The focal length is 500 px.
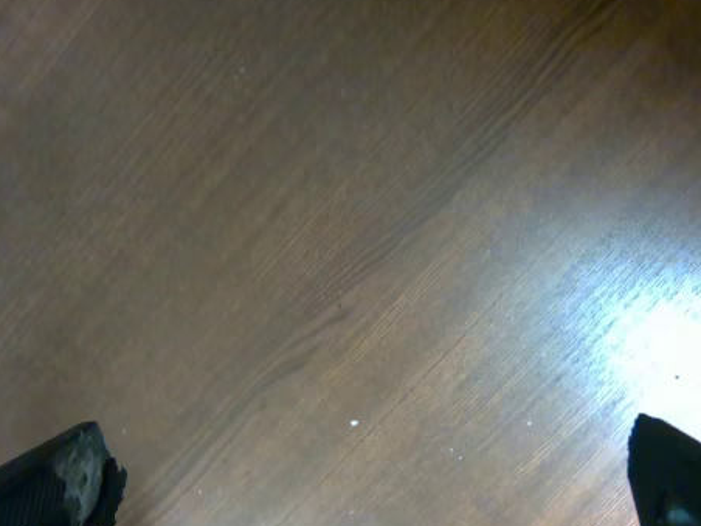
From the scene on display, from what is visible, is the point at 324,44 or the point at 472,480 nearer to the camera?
the point at 324,44

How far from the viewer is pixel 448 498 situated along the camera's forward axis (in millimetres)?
386

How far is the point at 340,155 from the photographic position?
358 millimetres

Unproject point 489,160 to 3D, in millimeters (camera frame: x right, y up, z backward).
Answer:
(99, 73, -359)

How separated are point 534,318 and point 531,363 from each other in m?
0.034

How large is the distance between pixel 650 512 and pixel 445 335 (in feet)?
0.954

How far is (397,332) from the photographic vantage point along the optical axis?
372mm

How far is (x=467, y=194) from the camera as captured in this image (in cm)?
36.2

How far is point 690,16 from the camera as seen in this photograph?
0.350 meters

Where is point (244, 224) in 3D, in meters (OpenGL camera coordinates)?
(-0.076, 0.028, -0.363)

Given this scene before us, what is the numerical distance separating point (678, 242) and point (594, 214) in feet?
0.218

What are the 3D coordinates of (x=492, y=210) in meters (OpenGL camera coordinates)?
(0.102, 0.038, -0.363)

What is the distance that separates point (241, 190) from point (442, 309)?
0.170 m

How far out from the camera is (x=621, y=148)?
0.359 metres

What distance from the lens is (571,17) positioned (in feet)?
1.147

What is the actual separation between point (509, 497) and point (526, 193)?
0.233 m

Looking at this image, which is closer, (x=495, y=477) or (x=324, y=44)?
(x=324, y=44)

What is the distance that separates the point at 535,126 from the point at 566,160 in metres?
0.033

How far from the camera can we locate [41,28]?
348mm

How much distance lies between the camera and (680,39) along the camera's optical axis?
1.154ft
